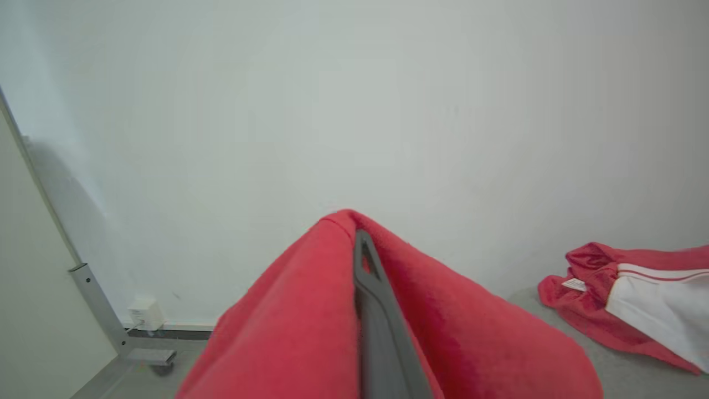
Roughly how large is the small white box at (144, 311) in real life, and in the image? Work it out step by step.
True size ≈ 11.8 cm
Endpoints: (138, 298), (153, 330)
Apparent size = √((153 - 138)² + (330 - 298)²) = 35 px
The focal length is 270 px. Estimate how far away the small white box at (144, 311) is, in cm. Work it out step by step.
Distance from the camera = focal length × true size / apparent size = 270 × 11.8 / 35 = 91.0 cm
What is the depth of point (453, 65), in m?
0.50
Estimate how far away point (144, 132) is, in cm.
67.3
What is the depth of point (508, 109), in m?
0.50
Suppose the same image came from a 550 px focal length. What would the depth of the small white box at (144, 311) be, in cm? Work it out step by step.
Distance from the camera = focal length × true size / apparent size = 550 × 11.8 / 35 = 185.4 cm
